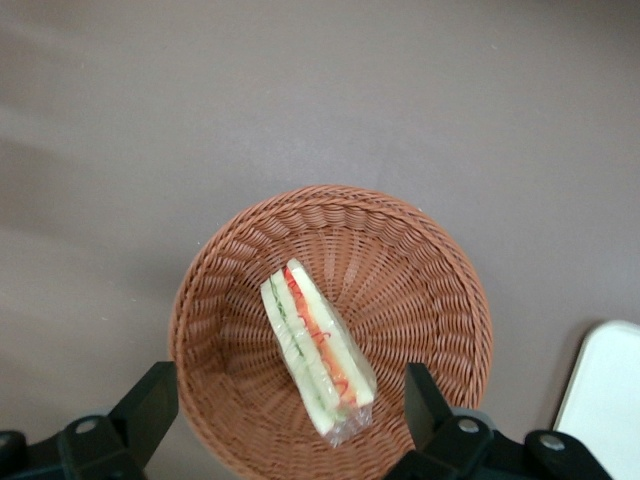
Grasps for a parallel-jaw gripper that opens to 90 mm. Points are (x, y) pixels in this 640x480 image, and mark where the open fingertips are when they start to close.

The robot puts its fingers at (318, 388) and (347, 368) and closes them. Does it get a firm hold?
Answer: No

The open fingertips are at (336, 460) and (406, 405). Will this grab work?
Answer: No

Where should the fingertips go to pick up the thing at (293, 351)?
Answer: [[282, 399], [373, 340]]

